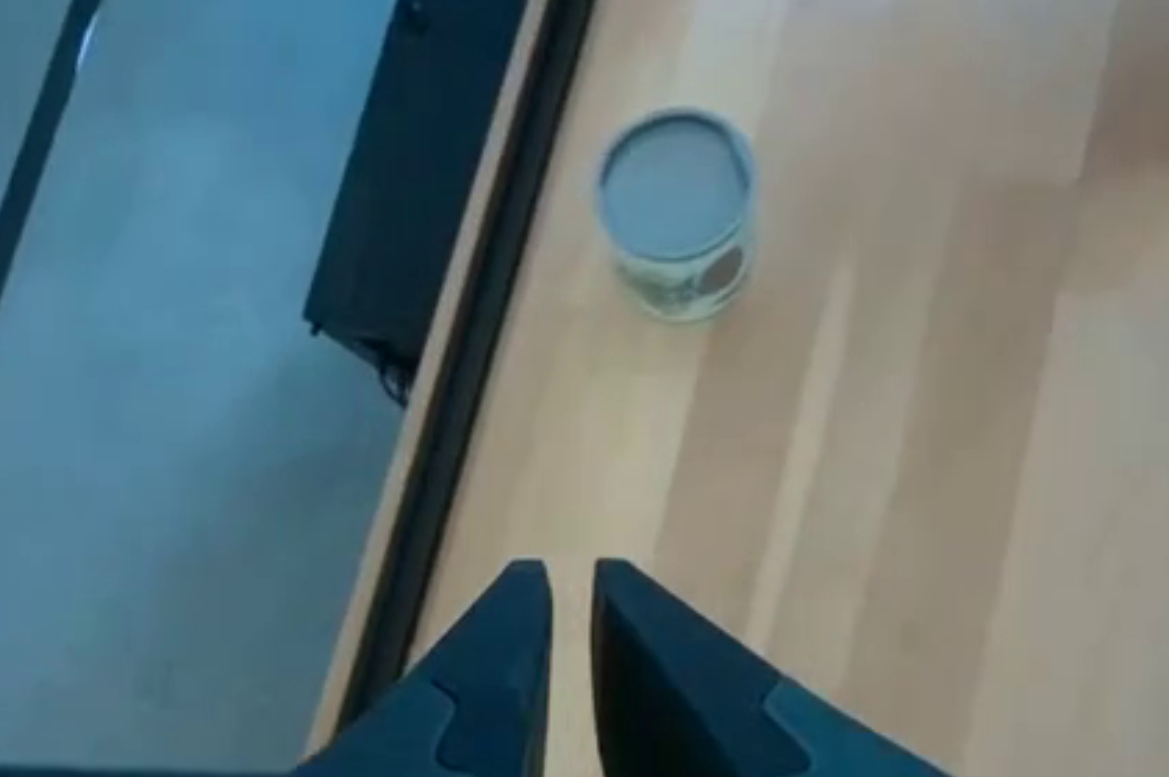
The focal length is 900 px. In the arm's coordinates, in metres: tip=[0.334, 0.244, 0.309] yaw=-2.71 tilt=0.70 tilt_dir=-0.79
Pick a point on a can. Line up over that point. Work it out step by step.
Can: pixel (676, 170)
Where the gripper would land: (705, 686)
Offset right in the picture ≈ 0.008 m (measured in the arm's xy plane; from this camera angle, the point appears left of the landing spot)
Offset up in the picture ≈ 0.198 m
Picture right, in the arm's axes = (cos(yaw), sin(yaw)) = (cos(-2.71), sin(-2.71)) = (-0.908, -0.418)
Picture up, in the arm's axes = (-sin(yaw), cos(yaw)) = (0.418, -0.908)
Move = offset right × picture right + offset up × picture up = 0.008 × (-0.908, -0.418) + 0.198 × (0.418, -0.908) = (0.075, -0.183) m
New position = tip + move = (0.334, 0.244) + (0.075, -0.183) = (0.409, 0.061) m
Length of the move = √(0.075² + (-0.183)²) = 0.198 m
Lined up to begin with (within 0.02 m)? 0.198 ≥ 0.02, so no
